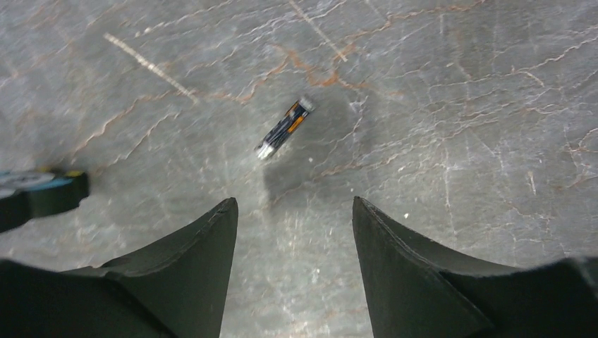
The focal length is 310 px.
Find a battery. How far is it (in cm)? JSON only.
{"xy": [302, 108], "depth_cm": 16.9}
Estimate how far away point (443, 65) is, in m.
0.154
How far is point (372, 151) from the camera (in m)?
0.169
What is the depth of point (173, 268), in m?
0.072
